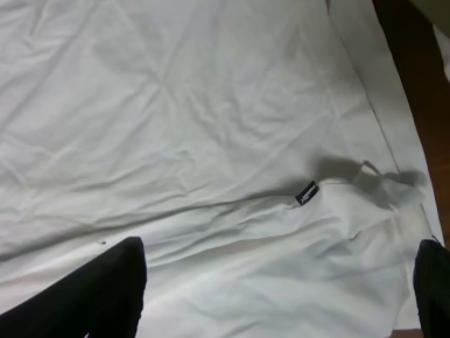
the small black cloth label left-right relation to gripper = right
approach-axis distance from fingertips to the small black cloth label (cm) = 15
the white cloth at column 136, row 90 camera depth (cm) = 31
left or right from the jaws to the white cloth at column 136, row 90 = left
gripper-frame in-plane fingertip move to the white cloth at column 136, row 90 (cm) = left by 12 and down by 3
